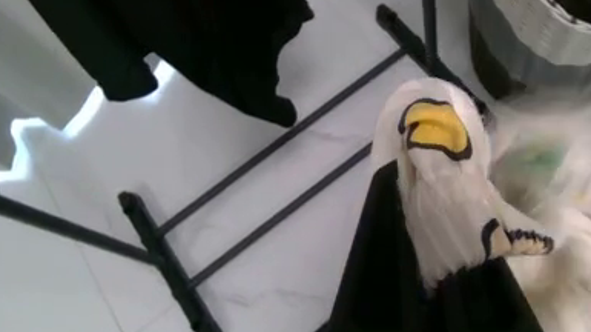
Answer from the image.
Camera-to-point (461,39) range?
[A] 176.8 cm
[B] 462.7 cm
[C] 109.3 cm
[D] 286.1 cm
C
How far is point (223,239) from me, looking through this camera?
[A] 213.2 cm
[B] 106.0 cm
B
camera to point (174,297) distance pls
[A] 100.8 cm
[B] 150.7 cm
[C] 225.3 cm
A
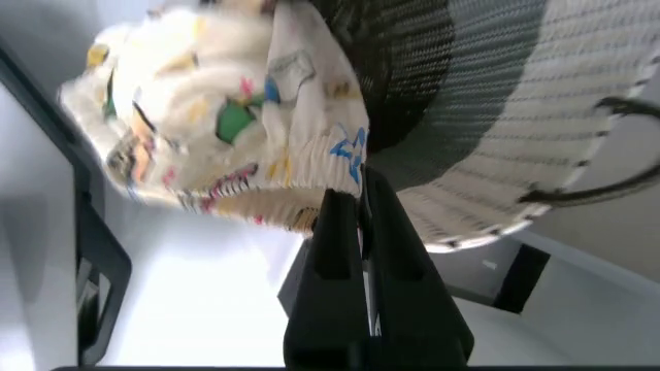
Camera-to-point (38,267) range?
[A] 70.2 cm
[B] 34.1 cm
B
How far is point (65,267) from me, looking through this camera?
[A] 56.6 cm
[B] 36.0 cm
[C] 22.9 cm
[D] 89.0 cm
B
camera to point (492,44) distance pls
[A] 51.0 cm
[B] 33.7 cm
A
